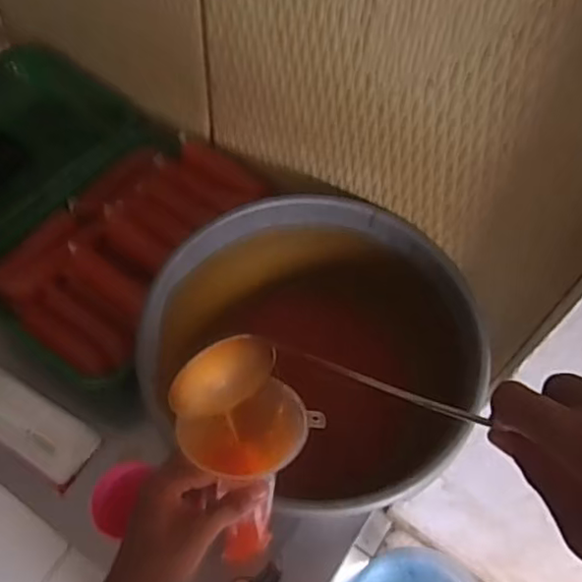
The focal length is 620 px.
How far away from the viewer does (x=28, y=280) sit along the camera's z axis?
804mm

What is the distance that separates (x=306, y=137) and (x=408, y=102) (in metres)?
0.168

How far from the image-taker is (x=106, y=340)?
31.05 inches

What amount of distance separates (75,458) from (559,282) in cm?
60.7

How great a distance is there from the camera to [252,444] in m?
0.488

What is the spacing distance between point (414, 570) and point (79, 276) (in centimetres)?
87.7

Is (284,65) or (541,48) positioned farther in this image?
(284,65)

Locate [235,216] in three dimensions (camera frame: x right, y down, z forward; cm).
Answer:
(-6.9, -9.2, 76.3)

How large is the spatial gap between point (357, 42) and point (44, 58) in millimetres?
762

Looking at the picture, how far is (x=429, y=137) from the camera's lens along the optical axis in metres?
0.639

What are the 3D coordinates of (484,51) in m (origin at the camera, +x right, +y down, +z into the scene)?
(0.167, -0.207, 0.534)

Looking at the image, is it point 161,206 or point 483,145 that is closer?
point 483,145

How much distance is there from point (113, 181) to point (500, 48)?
1.806 feet

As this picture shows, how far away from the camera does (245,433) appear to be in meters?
0.488

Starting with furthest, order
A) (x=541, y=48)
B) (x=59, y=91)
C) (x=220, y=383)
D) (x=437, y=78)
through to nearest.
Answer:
(x=59, y=91) → (x=437, y=78) → (x=541, y=48) → (x=220, y=383)

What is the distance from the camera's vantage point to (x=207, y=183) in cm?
85.3

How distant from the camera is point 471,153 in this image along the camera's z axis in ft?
2.043

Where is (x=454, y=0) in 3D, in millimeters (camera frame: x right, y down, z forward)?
(137, -243, 518)

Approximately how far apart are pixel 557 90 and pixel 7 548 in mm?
1452

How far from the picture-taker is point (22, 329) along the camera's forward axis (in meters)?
0.796

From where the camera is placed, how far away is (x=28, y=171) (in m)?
0.987

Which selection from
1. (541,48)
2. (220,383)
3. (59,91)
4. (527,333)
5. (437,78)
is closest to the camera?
(220,383)

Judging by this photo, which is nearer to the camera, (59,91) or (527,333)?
(527,333)
